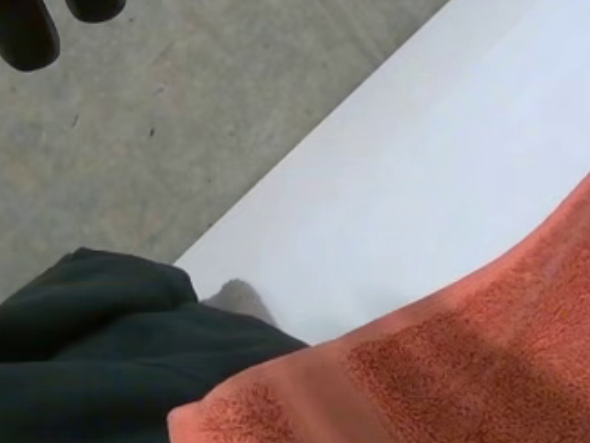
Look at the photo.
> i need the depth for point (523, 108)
The distance from the camera to point (523, 108) is 0.419 m.
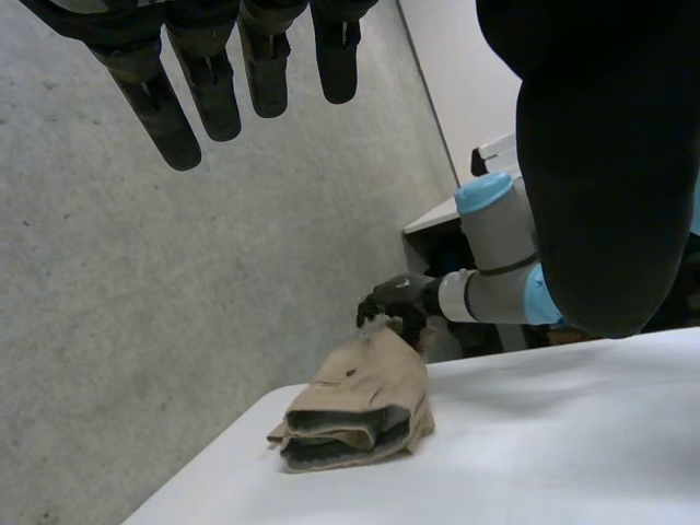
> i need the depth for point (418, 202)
The distance from the camera to point (418, 202) is 2.004 m.
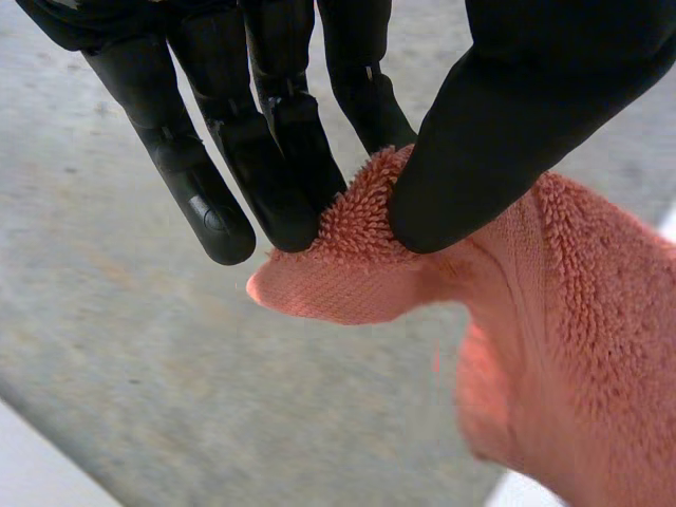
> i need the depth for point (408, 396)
The distance from the camera to point (408, 396) is 0.553 m.
